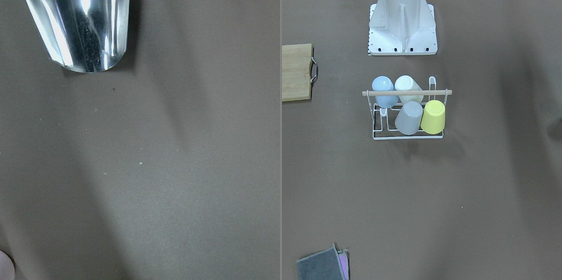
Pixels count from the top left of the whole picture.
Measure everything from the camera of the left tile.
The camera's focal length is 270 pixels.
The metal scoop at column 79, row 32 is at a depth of 24.3 cm.
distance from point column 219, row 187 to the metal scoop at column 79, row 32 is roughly 20.7 cm
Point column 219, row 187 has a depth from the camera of 28.5 cm.
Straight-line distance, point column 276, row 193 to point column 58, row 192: 23.1 cm.
